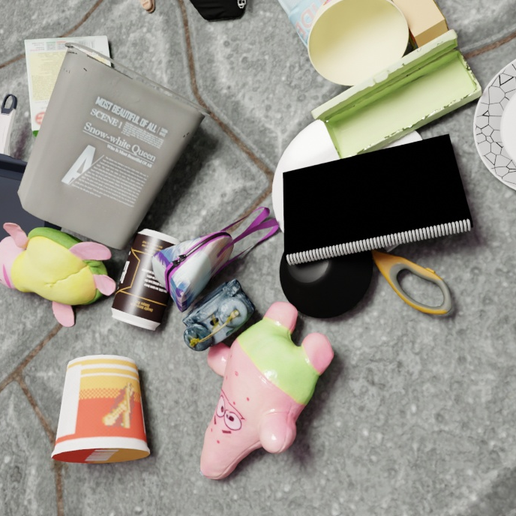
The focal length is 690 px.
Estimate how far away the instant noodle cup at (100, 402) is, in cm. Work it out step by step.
Edge pixels: (100, 354), (100, 463)
Physical size ~ 14.4 cm
Size in the image = 463 - 354 = 109 px
Depth = focal length * physical size / size in the image = 690 * 14.4 / 109 = 91.2 cm
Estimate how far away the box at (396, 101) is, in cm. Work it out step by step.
Edge pixels: (331, 139), (467, 63)
Physical size ~ 19.0 cm
Size in the image = sqrt((467 - 331)**2 + (139 - 63)**2) = 156 px
Depth = focal length * physical size / size in the image = 690 * 19.0 / 156 = 84.0 cm
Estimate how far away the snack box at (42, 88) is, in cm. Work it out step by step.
Edge pixels: (35, 38), (35, 136)
Physical size ~ 15.4 cm
Size in the image = 136 - 38 = 98 px
Depth = focal length * physical size / size in the image = 690 * 15.4 / 98 = 108.4 cm
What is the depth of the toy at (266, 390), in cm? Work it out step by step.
Edge pixels: (293, 305), (209, 478)
Physical size ~ 23.4 cm
Size in the image = sqrt((293 - 209)**2 + (478 - 305)**2) = 192 px
Depth = focal length * physical size / size in the image = 690 * 23.4 / 192 = 84.1 cm
